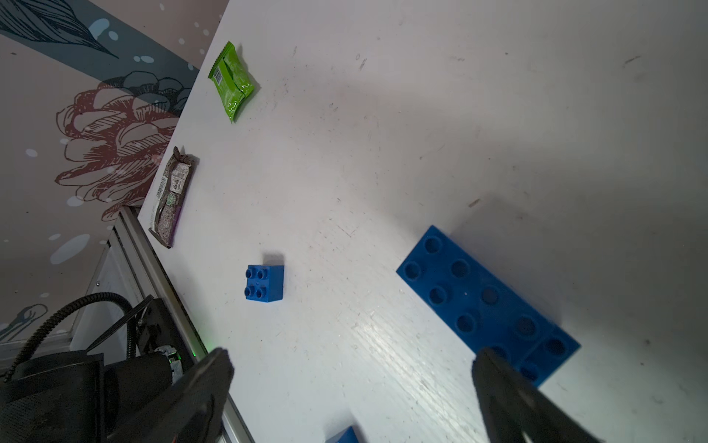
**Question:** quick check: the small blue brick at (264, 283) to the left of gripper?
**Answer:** yes

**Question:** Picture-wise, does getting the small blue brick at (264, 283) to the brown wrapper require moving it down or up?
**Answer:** up

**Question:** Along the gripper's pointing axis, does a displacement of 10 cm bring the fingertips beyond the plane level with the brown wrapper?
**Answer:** no

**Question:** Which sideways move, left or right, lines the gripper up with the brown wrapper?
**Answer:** left

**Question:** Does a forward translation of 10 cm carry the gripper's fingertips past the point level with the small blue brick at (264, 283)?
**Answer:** no

